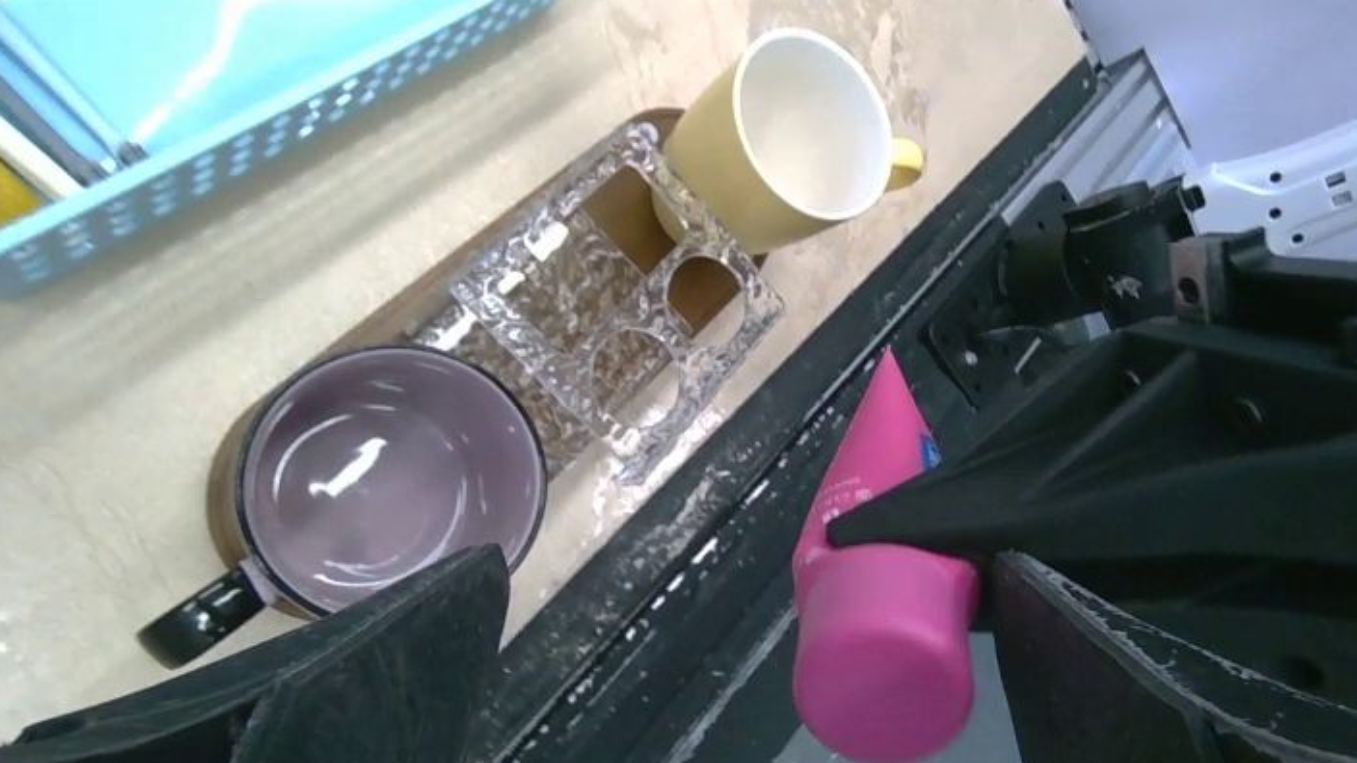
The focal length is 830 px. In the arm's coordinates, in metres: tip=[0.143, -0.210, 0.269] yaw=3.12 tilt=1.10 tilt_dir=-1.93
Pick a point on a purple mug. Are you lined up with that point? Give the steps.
Purple mug: at (394, 478)
Going straight down, the gripper lands at: (436, 558)
Gap right in the image ≈ -0.025 m
Gap up in the image ≈ 0.030 m
Image right, in the arm's axes = (cos(yaw), sin(yaw)) = (cos(3.12), sin(3.12)) = (-1.000, 0.022)
Image up, in the arm's axes = (-sin(yaw), cos(yaw)) = (-0.022, -1.000)
Move = gap right × image right + gap up × image up = -0.025 × (-1.000, 0.022) + 0.030 × (-0.022, -1.000) = (0.024, -0.031) m
Target = tip + move = (0.143, -0.210) + (0.024, -0.031) = (0.167, -0.241) m
Length of the move = √(0.024² + (-0.031)²) = 0.039 m
Lined up (within 0.02 m)? 0.039 ≥ 0.02, so no
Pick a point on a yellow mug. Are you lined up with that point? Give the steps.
Yellow mug: at (785, 151)
Going straight down, the gripper lands at: (436, 558)
Gap right in the image ≈ 0.114 m
Gap up in the image ≈ 0.182 m
Image right, in the arm's axes = (cos(yaw), sin(yaw)) = (cos(3.12), sin(3.12)) = (-1.000, 0.022)
Image up, in the arm's axes = (-sin(yaw), cos(yaw)) = (-0.022, -1.000)
Move = gap right × image right + gap up × image up = 0.114 × (-1.000, 0.022) + 0.182 × (-0.022, -1.000) = (-0.118, -0.179) m
Target = tip + move = (0.143, -0.210) + (-0.118, -0.179) = (0.025, -0.389) m
Length of the move = √((-0.118)² + (-0.179)²) = 0.214 m
Lined up (within 0.02 m)? 0.214 ≥ 0.02, so no
